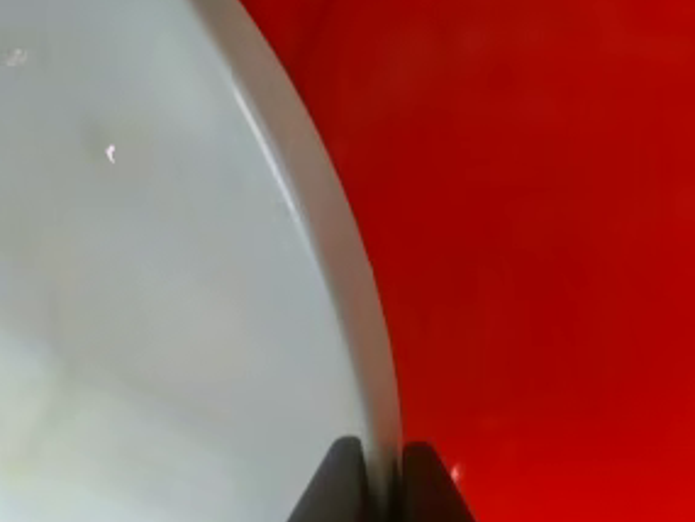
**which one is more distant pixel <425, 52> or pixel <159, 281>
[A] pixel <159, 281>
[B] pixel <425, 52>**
B

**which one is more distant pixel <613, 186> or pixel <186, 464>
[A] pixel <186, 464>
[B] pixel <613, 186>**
B

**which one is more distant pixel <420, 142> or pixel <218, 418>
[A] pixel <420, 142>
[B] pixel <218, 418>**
A

